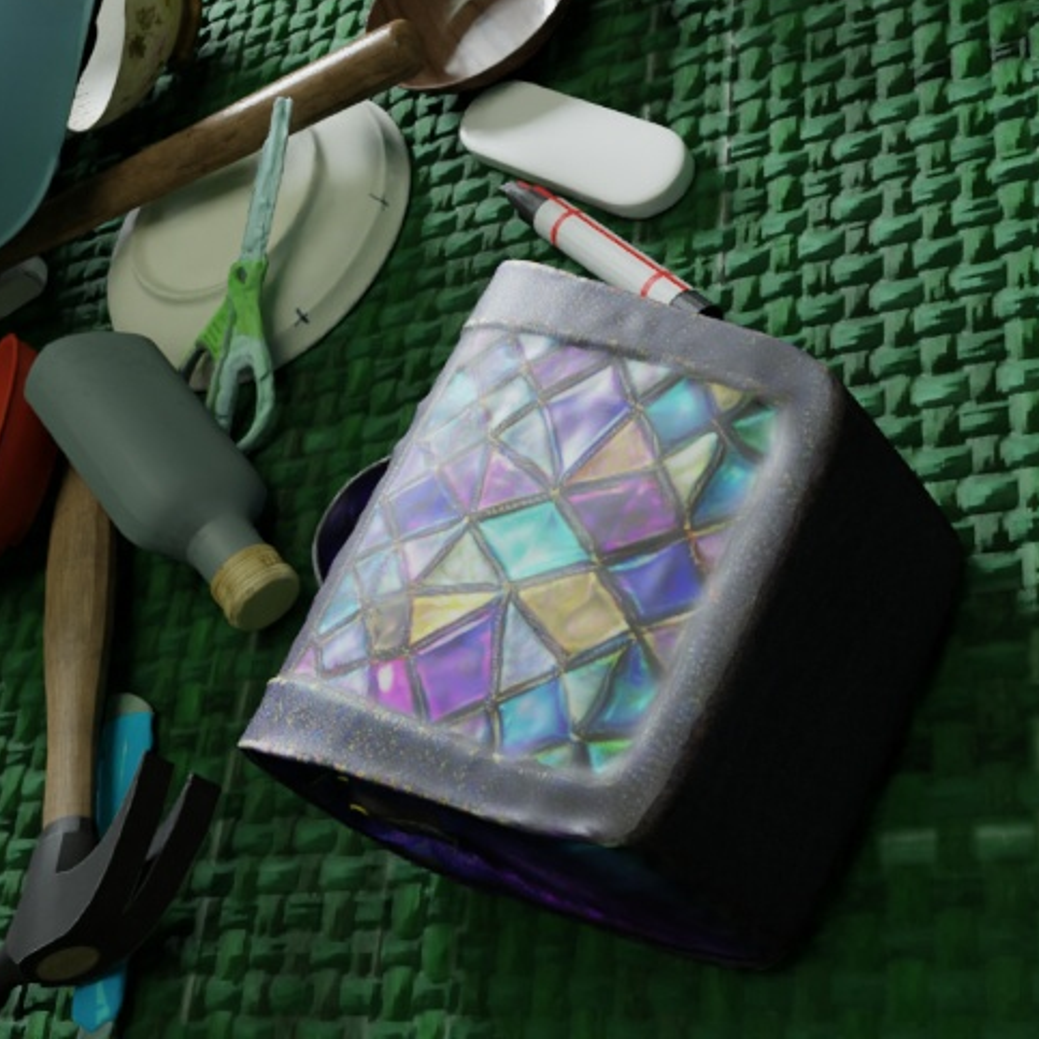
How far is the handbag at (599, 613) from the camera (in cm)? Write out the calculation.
Opposite edges: (740, 327), (512, 896)
Actual span across the view ≈ 21.7 cm
Span in the image = √((740 − 512)² + (896 − 327)²) = 613 px
Focal length ≈ 1970 px
Depth = focal length × actual span / span in the image = 1970 × 21.7 / 613 = 69.7 cm
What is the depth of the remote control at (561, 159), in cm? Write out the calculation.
Opposite edges: (466, 107), (686, 190)
Actual span across the view ≈ 10.7 cm
Span in the image = √((686 − 466)² + (190 − 107)²) = 235 px
Depth = focal length × actual span / span in the image = 1970 × 10.7 / 235 = 89.7 cm
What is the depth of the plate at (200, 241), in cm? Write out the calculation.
Opposite edges: (108, 319), (411, 171)
Actual span across the view ≈ 17.0 cm
Span in the image = √((411 − 108)² + (319 − 171)²) = 337 px
Depth = focal length × actual span / span in the image = 1970 × 17.0 / 337 = 99.4 cm
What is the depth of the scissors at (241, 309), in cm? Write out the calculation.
Opposite edges: (275, 100), (257, 448)
Actual span across the view ≈ 16.4 cm
Span in the image = √((275 − 257)² + (448 − 100)²) = 348 px
Depth = focal length × actual span / span in the image = 1970 × 16.4 / 348 = 92.8 cm
